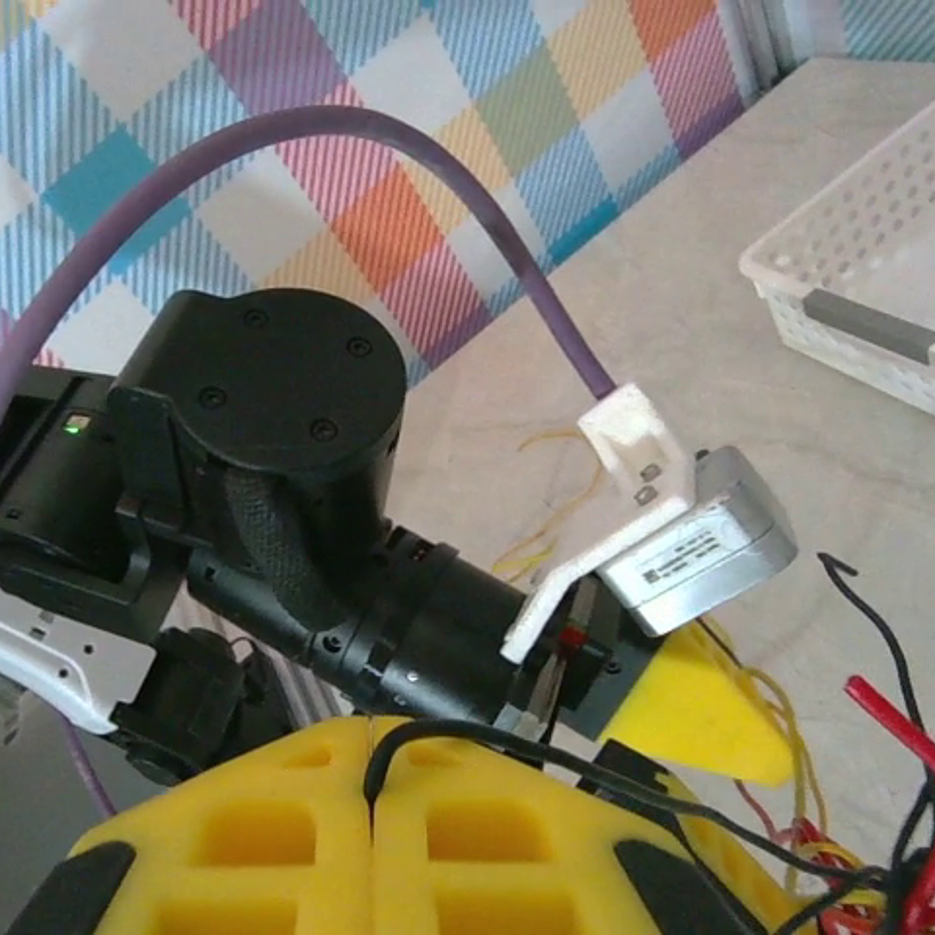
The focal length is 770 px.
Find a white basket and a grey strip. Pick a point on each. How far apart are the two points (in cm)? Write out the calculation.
White basket: at (871, 281), depth ≈ 51.8 cm
Grey strip: at (889, 332), depth ≈ 39.5 cm
Offset in the image plane ≈ 9.4 cm
Depth offset = 51.8 − 39.5 = 12.3 cm
Total distance = √(offset in the image plane² + depth offset²) = √(9.4² + 12.3²) = 15.5 cm
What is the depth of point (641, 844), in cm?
6.3
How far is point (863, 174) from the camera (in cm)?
48.3
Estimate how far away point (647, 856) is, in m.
0.061
